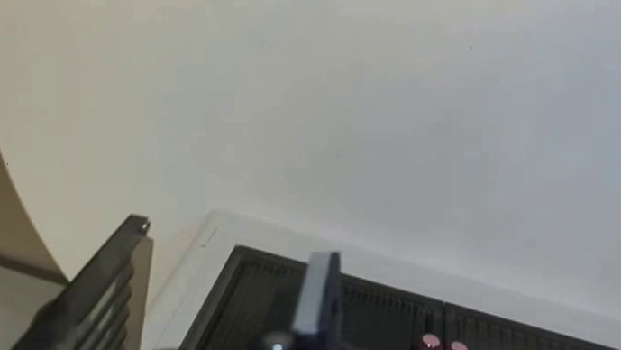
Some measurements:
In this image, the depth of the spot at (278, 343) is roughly 11.4cm.
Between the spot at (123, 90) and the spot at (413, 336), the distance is 33.2cm.
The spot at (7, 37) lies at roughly 61.3cm from the camera.
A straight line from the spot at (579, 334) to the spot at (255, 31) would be 40.0cm long.
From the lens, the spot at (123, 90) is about 61.3cm away.
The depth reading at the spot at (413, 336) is 55.1cm.
